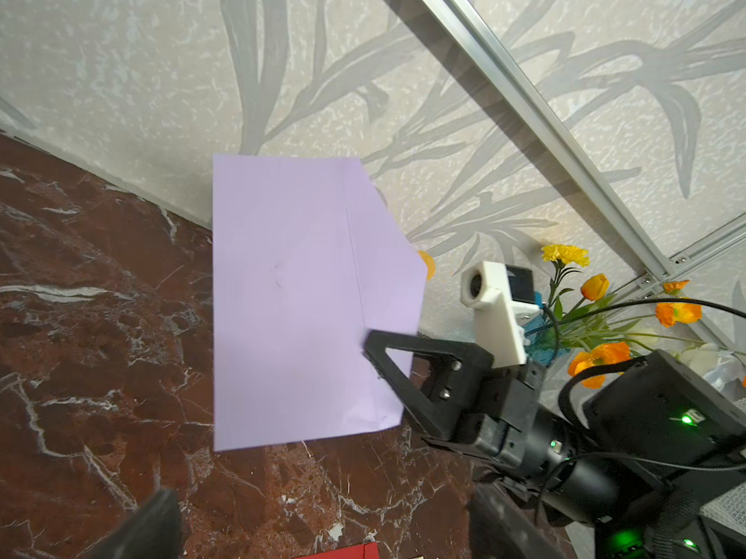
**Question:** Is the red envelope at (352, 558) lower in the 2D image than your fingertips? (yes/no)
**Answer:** Yes.

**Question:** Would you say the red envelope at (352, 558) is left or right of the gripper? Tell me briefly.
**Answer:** The red envelope at (352, 558)? right.

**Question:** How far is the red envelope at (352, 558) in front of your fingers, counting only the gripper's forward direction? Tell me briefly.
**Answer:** Looks like 158 mm.

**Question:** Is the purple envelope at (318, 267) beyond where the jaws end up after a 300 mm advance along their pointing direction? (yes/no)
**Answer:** no

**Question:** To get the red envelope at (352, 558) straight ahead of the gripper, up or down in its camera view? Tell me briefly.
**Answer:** Go down.

